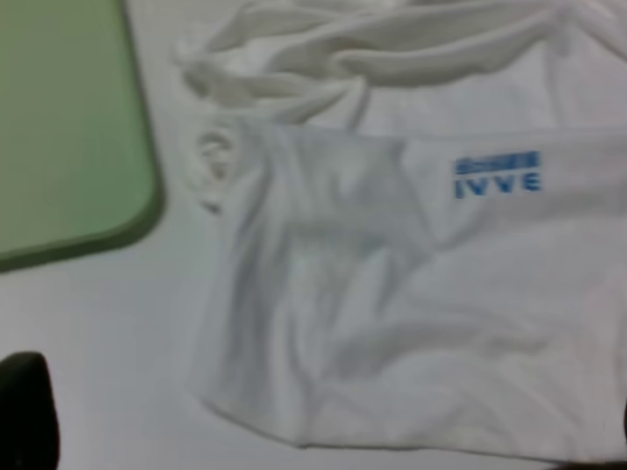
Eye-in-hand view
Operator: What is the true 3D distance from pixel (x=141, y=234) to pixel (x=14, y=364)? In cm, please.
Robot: 28.8 cm
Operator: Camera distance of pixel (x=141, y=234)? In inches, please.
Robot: 15.7 in
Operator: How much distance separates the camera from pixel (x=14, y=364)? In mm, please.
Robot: 115 mm
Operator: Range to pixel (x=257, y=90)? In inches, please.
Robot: 17.8 in
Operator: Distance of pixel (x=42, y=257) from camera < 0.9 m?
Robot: Yes
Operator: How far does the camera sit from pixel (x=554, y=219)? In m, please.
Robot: 0.431 m
